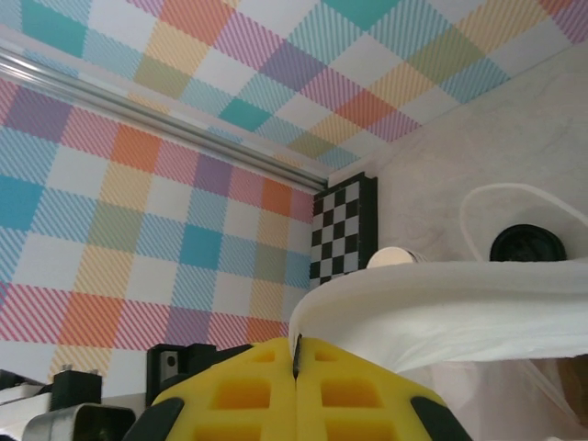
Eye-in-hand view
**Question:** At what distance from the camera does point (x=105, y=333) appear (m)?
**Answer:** 0.629 meters or so.

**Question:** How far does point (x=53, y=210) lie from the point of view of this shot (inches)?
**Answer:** It's 24.9 inches away.

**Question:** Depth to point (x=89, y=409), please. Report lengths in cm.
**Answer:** Estimated at 15.7 centimeters.

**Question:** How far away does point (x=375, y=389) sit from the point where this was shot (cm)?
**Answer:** Looks like 6.6 centimeters.

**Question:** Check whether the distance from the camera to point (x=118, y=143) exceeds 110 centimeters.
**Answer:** No.

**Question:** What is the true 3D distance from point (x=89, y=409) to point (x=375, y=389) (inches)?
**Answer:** I get 5.8 inches.

